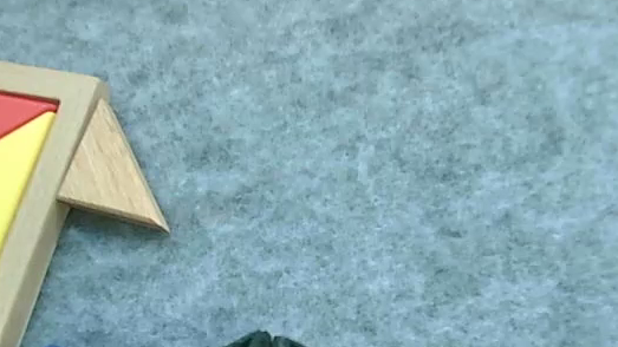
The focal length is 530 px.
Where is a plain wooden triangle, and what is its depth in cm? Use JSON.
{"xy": [109, 176], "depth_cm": 15.5}
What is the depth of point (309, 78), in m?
0.17
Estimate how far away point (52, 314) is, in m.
0.16
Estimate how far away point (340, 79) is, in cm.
16.4
